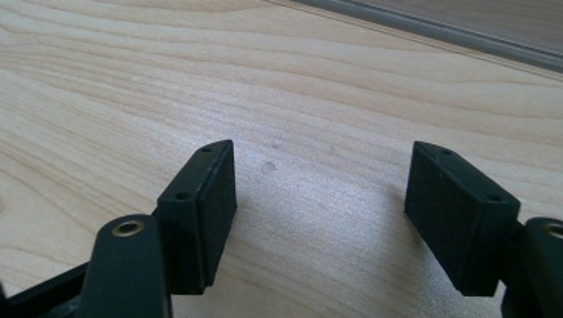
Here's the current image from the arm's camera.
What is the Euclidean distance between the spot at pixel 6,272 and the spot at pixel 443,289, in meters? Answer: 0.131m.
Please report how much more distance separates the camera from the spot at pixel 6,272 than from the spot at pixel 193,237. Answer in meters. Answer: 0.036m.
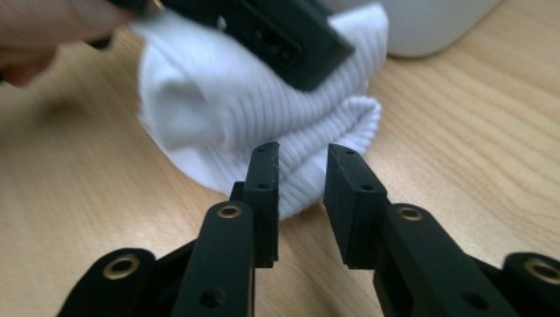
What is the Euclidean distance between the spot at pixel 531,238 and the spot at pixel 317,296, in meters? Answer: 0.082m.
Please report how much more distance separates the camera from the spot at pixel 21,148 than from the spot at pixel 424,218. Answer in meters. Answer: 0.077m.
